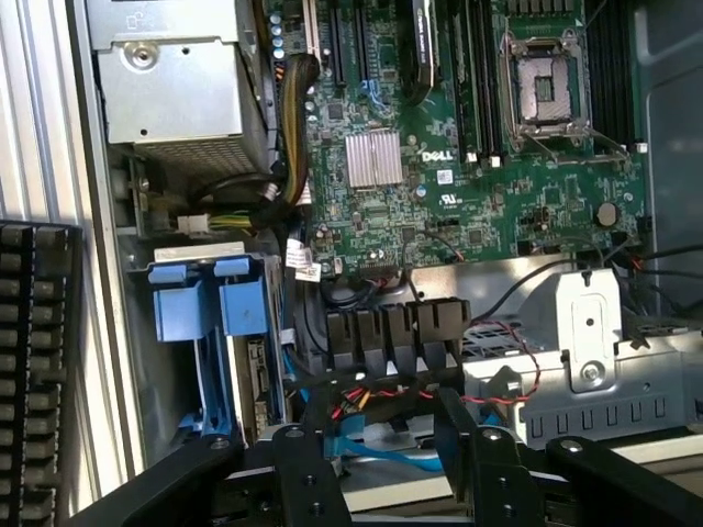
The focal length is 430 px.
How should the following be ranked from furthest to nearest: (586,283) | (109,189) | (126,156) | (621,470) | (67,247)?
1. (67,247)
2. (586,283)
3. (126,156)
4. (109,189)
5. (621,470)

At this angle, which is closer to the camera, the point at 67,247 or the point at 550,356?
the point at 550,356

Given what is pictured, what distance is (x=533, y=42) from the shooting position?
0.369 metres

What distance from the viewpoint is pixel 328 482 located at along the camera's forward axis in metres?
0.082

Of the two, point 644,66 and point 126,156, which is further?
point 644,66

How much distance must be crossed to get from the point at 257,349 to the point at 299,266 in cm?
8.4

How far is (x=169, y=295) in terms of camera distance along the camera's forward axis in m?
0.217

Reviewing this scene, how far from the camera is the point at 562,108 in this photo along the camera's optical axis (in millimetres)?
376

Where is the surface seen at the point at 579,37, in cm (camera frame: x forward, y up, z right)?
(37.5, 20.3, 20.0)

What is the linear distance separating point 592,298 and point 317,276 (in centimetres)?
19.3

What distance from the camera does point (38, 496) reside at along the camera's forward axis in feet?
1.114

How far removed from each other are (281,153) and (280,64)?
67 mm

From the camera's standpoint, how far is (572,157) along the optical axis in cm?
38.0

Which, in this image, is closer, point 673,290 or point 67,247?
point 67,247

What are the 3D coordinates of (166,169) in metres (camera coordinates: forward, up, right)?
(0.248, 0.057, -0.107)

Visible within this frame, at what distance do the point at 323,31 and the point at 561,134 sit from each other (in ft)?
0.722

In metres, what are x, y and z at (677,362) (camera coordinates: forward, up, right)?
(0.311, -0.069, 0.237)

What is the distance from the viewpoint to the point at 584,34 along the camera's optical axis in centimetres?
37.6

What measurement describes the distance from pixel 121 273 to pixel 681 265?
41.7 cm

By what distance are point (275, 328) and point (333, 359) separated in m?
0.069

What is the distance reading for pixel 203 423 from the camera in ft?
0.795

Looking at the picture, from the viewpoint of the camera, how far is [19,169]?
35.5 centimetres

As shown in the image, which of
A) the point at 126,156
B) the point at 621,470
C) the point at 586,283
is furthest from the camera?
the point at 586,283
